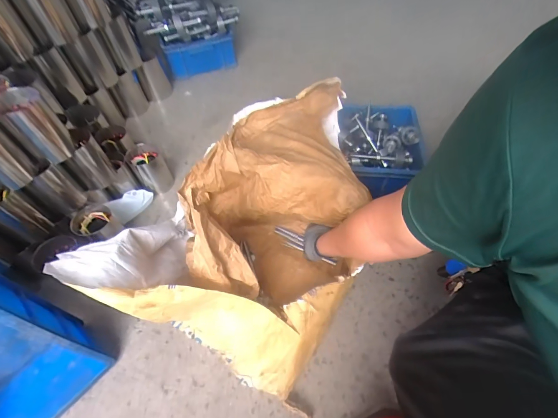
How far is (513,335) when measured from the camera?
282 mm

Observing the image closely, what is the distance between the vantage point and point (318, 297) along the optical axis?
0.629 meters

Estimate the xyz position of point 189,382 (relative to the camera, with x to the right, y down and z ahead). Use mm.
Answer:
(-186, 366, 654)

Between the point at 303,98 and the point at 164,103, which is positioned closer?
the point at 303,98

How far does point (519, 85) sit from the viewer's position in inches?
7.33

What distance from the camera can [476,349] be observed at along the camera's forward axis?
0.292 m

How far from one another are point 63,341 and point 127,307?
14.7 cm

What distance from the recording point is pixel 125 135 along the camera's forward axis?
926mm

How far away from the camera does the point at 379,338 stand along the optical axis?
681mm

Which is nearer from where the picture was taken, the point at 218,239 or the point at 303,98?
the point at 218,239

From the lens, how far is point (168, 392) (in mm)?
644

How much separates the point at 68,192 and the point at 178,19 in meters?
0.668

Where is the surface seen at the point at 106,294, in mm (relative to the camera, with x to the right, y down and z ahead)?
(-265, 134, 493)

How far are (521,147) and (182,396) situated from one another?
71.2cm

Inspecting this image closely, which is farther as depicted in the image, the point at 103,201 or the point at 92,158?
the point at 103,201

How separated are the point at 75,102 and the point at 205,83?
17.84 inches

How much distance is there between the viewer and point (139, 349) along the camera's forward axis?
0.696 metres

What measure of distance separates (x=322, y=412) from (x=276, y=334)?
185mm

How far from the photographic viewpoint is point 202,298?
1.846 ft

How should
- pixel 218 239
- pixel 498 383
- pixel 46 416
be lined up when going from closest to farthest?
1. pixel 498 383
2. pixel 218 239
3. pixel 46 416

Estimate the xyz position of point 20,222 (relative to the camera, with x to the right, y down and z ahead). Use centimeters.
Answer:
(-54.7, 3.0, 69.2)

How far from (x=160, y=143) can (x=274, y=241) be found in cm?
59.2

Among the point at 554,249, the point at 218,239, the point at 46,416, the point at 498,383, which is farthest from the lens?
the point at 46,416
